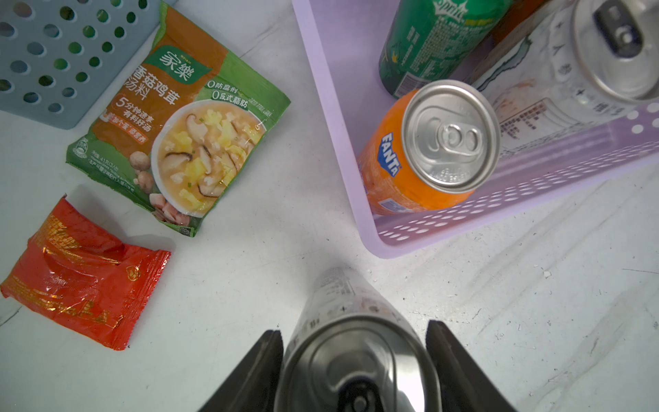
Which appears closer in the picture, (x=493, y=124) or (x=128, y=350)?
(x=493, y=124)

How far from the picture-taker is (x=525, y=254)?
0.243m

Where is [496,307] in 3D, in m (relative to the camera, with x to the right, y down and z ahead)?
(0.158, 0.096, 0.237)

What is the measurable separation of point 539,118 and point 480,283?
6.64 inches

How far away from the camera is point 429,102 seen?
0.116 meters

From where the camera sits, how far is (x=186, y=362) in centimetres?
19.9

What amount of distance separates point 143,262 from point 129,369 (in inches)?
3.47

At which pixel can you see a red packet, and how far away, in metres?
(81,275), 0.175 metres

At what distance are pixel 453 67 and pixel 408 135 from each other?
0.111 metres

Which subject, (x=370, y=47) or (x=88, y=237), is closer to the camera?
(x=88, y=237)

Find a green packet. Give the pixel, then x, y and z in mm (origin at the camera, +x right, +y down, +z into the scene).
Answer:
[178,124], at (-138, -66, 197)

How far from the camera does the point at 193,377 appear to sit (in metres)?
0.199

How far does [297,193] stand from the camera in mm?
216

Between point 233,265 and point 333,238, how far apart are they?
0.304ft

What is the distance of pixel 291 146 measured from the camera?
217 mm

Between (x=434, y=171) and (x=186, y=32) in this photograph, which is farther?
(x=186, y=32)

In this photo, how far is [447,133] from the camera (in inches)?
4.54

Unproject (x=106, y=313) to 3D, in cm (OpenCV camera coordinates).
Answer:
(-18.7, 7.9, 18.3)

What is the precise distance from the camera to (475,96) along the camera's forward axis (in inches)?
4.67
